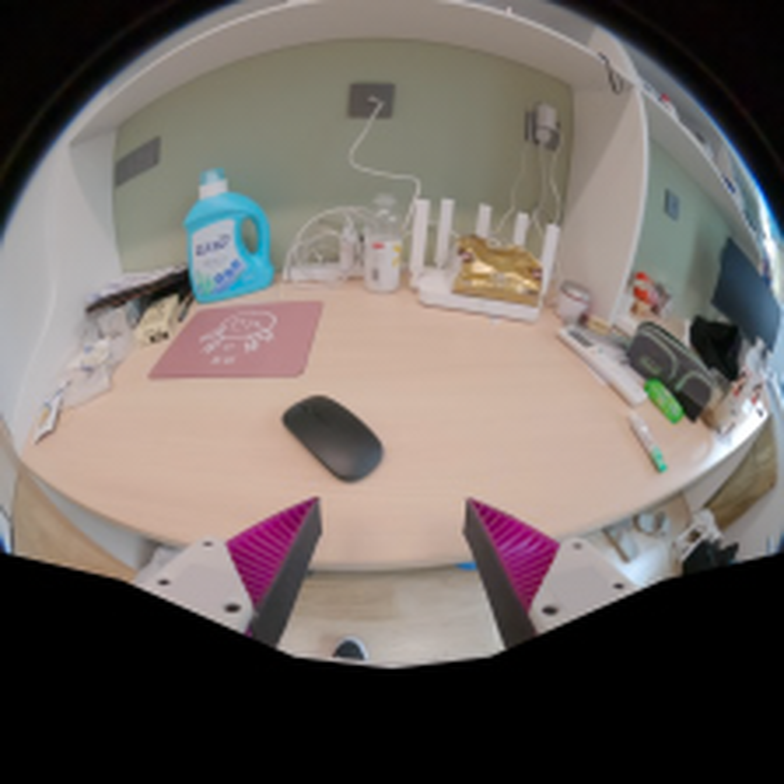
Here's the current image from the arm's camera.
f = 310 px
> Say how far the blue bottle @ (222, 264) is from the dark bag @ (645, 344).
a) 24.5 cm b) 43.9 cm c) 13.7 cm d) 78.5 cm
d)
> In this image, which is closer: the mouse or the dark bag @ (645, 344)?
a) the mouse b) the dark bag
a)
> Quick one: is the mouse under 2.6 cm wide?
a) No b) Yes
a)
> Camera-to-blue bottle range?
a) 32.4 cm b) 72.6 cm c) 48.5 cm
c)
